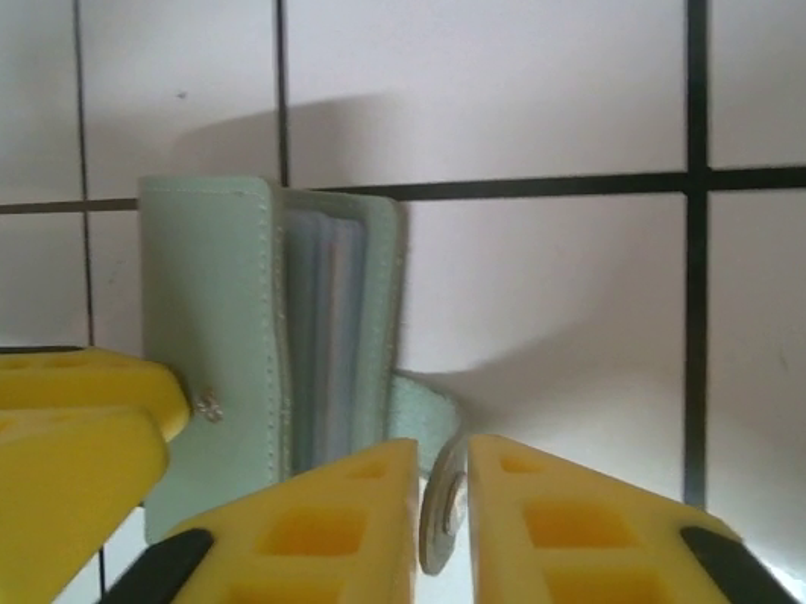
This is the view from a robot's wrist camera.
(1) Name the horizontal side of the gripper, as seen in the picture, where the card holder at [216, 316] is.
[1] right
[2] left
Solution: 2
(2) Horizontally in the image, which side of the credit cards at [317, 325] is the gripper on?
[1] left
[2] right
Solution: 2
